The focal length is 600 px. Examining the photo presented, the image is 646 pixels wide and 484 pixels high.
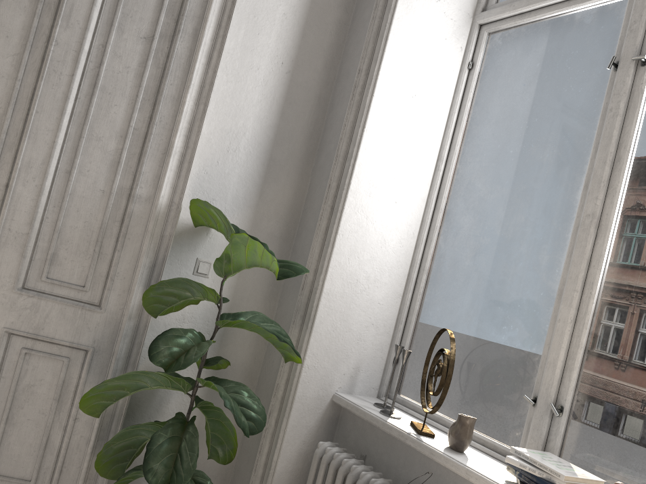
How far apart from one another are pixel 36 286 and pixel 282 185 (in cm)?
119

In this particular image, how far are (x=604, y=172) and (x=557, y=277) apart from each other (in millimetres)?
421

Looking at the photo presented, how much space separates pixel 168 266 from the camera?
105 inches

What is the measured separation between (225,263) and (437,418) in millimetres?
1128

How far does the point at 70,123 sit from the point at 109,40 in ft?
1.31

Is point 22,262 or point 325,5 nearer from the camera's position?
point 22,262

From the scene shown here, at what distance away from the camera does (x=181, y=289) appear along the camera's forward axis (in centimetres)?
249

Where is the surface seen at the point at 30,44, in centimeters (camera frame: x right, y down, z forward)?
(-125, -84, 257)

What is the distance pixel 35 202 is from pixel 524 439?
219cm

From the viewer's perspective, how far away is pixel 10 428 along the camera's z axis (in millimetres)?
2539

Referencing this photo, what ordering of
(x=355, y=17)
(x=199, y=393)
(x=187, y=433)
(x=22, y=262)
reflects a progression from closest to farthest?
(x=187, y=433), (x=22, y=262), (x=199, y=393), (x=355, y=17)

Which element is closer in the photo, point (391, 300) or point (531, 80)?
point (531, 80)

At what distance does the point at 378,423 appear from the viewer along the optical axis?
246 centimetres

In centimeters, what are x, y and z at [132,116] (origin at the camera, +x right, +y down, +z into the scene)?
(-83, -55, 263)

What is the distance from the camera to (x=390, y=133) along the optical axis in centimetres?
280

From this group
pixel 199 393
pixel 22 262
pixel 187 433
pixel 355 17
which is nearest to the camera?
pixel 187 433

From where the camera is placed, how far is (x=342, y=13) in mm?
3030

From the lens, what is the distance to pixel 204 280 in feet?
9.08

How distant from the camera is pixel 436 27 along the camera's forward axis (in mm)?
2883

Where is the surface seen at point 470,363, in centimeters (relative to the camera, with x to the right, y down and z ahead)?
(63, 52, 253)

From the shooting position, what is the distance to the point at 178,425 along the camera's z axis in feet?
7.51

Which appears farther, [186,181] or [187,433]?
[186,181]

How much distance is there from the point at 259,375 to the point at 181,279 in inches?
29.6
